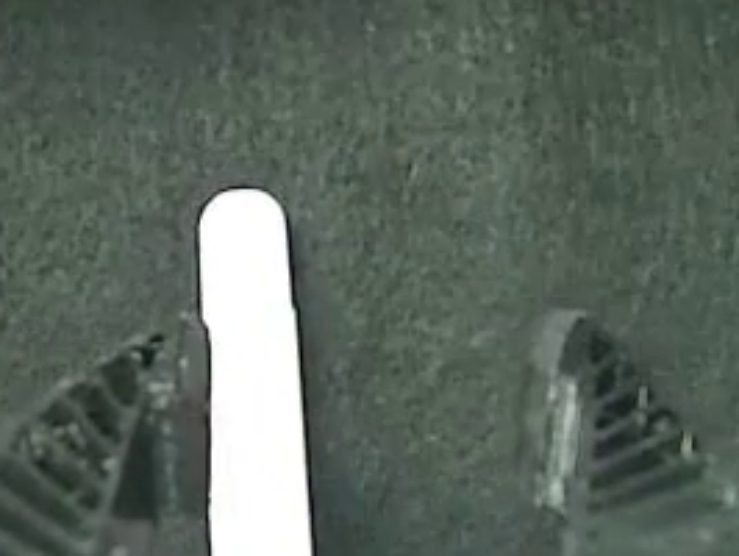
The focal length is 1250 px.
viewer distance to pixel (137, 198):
18 cm
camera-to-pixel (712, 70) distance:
18 cm
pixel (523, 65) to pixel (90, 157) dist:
7 cm
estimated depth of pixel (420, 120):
18 cm
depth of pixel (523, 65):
18 cm
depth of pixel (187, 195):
18 cm
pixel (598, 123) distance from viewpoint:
18 cm
